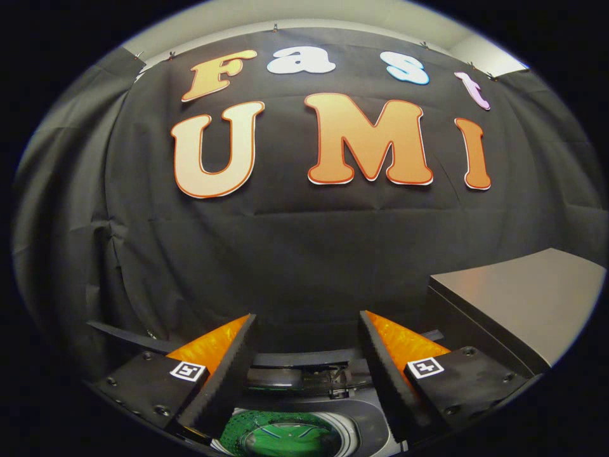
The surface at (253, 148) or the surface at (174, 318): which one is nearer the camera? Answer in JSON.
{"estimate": "surface at (253, 148)"}

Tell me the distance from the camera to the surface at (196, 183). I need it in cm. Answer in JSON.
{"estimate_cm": 55.7}

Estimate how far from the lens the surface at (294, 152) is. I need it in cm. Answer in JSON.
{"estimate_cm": 52.5}

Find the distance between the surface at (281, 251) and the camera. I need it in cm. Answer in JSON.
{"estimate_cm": 56.6}

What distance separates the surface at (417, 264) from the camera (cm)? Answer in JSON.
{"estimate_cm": 55.1}

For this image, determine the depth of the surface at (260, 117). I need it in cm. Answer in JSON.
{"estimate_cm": 52.2}

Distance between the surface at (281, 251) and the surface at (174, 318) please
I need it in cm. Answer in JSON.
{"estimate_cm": 57.6}

